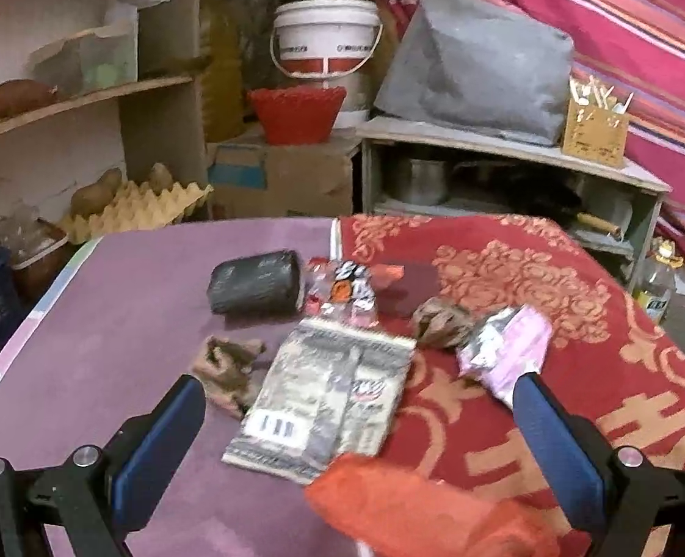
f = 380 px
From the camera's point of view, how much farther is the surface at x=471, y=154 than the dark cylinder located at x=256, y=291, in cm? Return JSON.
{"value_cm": 61.8}
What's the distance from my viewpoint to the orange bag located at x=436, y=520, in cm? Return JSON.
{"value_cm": 17.4}
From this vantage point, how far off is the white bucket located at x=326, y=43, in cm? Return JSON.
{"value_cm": 85.3}
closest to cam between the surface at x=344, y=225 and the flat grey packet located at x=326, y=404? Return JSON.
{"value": "flat grey packet located at x=326, y=404"}
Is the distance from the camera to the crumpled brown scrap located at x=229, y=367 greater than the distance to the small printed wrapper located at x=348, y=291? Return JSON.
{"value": false}
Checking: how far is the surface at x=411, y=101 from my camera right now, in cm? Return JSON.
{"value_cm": 92.4}
